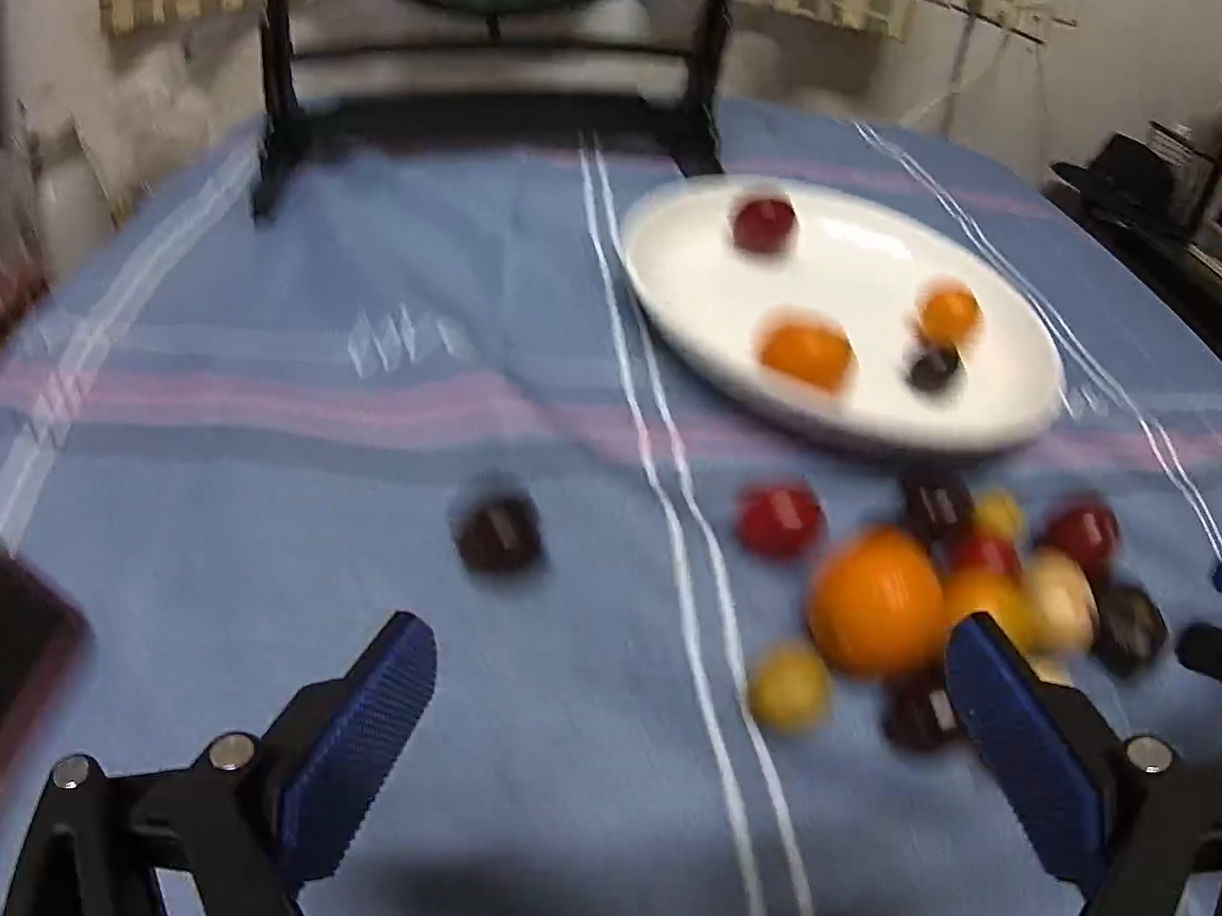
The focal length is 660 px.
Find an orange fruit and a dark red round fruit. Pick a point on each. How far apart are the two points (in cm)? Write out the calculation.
Orange fruit: at (875, 600), depth ≈ 18.9 cm
Dark red round fruit: at (780, 518), depth ≈ 22.7 cm
Gap across the image ≈ 3.2 cm
Depth gap = 22.7 − 18.9 = 3.8 cm
Total distance = √(gap across the image² + depth gap²) = √(3.2² + 3.8²) = 5.0 cm
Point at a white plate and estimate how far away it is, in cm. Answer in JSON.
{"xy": [857, 263], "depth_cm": 42.0}
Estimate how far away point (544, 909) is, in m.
0.136
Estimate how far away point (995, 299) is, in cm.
39.1
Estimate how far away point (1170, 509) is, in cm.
29.3
